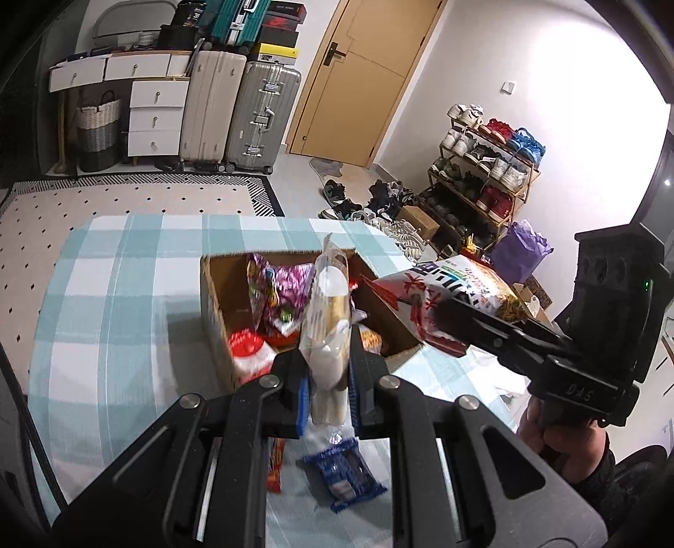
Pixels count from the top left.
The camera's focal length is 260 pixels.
How much distance separates the camera from the surface at (303, 186)? Answer: 1713 mm
What's the distance to the surface at (495, 331) from the camera position? Answer: 111 mm
Work out how far the surface at (259, 73) is from the camera's viewpoint. Answer: 1133 mm
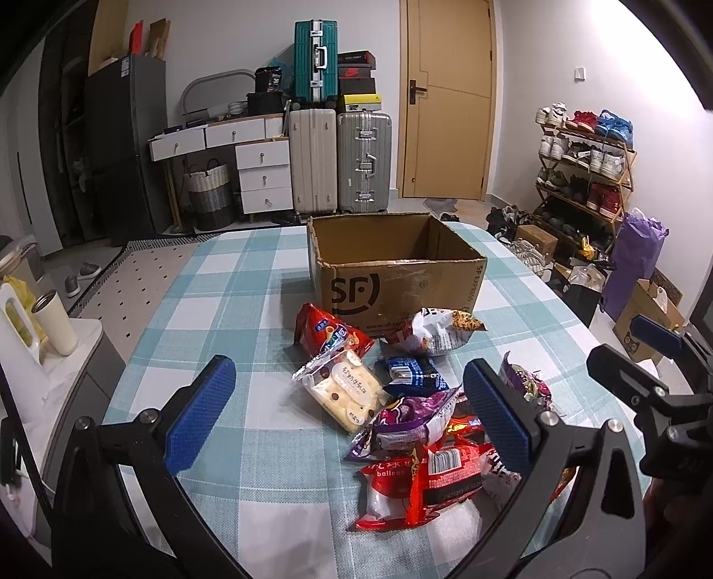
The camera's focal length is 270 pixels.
How much distance separates the camera from the surface at (226, 203)? Answer: 1738 mm
What's the distance to the surface at (284, 471) from the camera position? Answer: 190 mm
Work out how far the surface at (536, 176) is from the camera's viewpoint. Answer: 1761 mm
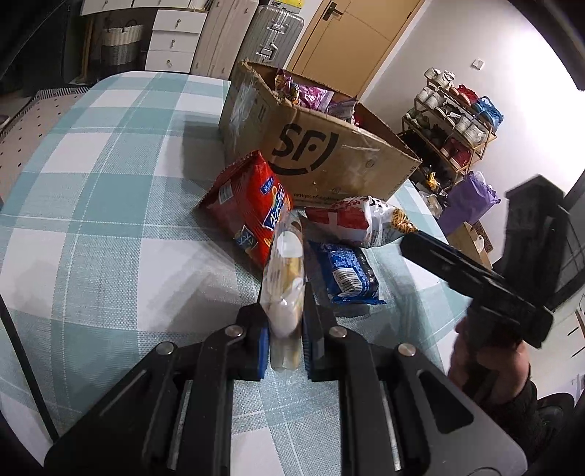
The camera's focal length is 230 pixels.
How much distance separates the camera from the surface at (400, 52)? Answer: 1677 mm
What's the distance to the surface at (173, 338) from the camera position? Answer: 121 mm
Work out how far the surface at (410, 387) is from the camera's viewpoint. Answer: 46 mm
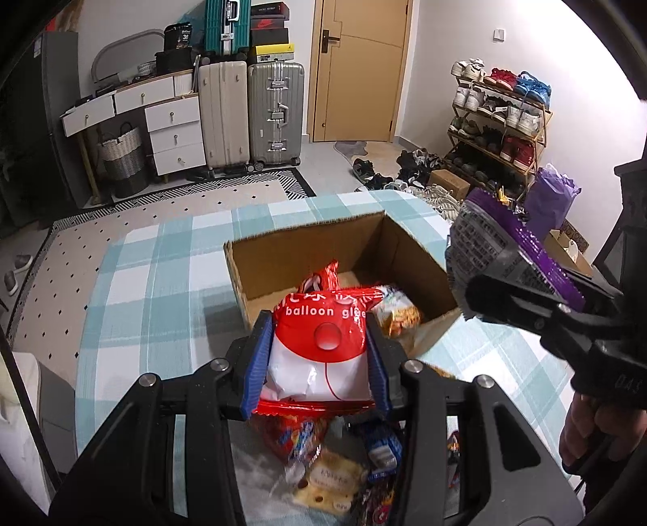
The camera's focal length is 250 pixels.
How much distance separates the camera from the surface at (313, 192)? Answer: 1416 mm
What's the distance to the surface at (265, 78) from the camera position? Answer: 1191 mm
Work out how far the surface at (220, 185) is from the camera's viewpoint. Answer: 1425 mm
